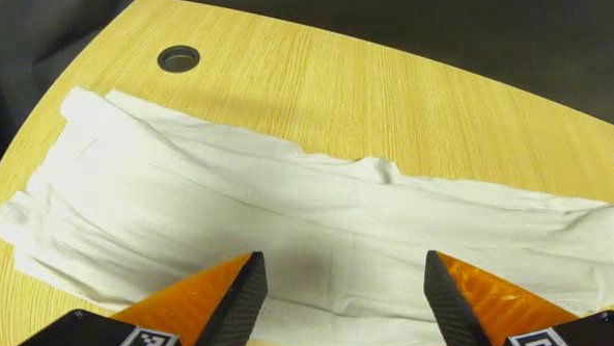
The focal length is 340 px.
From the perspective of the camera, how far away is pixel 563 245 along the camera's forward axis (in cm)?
35.4

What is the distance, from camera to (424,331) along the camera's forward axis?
10.68 inches

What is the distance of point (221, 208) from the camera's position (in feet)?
0.998

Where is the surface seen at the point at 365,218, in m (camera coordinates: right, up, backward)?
(0.058, -0.053, -0.330)

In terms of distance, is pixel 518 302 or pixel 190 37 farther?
pixel 190 37

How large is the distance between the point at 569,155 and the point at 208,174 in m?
0.613

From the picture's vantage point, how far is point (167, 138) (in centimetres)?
33.1

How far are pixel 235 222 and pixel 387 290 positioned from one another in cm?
15.7

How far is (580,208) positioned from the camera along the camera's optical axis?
0.403 metres

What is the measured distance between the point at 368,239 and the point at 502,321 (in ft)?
0.776

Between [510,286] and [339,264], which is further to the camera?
[339,264]

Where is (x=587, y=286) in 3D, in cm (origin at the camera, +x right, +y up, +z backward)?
(37.9, -20.7, -31.9)

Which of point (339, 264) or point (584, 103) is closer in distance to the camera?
point (339, 264)

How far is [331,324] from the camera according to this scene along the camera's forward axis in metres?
0.265

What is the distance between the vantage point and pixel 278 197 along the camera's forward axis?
12.67 inches

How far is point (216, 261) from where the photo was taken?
0.277 m

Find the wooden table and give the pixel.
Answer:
(358, 85)

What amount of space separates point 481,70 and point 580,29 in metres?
0.209
